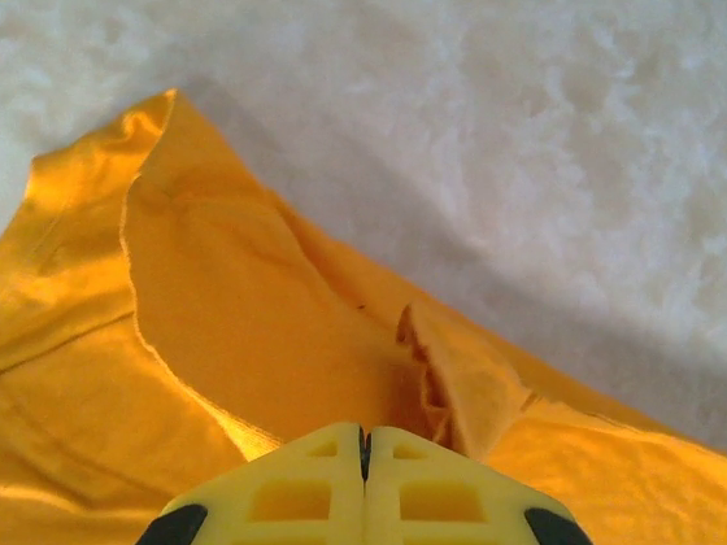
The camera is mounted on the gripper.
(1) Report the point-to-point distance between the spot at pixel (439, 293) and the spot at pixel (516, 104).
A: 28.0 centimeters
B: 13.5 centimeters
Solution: B
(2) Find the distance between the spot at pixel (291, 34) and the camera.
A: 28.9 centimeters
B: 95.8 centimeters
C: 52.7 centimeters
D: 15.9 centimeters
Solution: A
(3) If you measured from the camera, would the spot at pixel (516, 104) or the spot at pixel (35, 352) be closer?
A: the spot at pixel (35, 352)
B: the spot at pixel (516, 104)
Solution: A
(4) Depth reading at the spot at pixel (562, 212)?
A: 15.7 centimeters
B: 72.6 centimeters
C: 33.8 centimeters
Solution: C
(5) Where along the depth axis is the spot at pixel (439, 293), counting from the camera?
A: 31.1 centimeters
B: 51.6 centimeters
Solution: A
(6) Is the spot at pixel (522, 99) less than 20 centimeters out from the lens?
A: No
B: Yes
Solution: A
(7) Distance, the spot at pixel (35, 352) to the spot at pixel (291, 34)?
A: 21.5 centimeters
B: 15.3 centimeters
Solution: A
